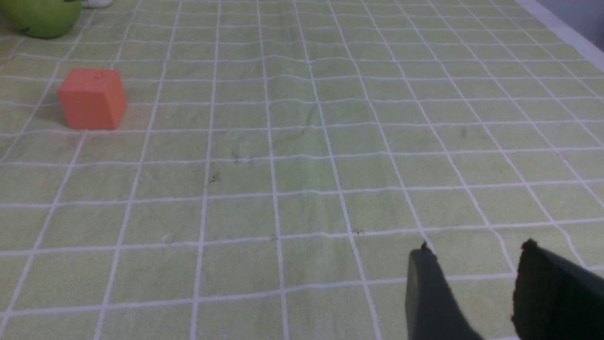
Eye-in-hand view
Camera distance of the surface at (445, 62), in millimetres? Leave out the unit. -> 455
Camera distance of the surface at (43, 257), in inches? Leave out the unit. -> 9.9
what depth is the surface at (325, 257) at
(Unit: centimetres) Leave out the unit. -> 26.0
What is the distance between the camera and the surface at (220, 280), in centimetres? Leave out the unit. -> 24.5
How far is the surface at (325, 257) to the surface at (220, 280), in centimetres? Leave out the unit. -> 6.3
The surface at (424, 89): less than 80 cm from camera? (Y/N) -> Y
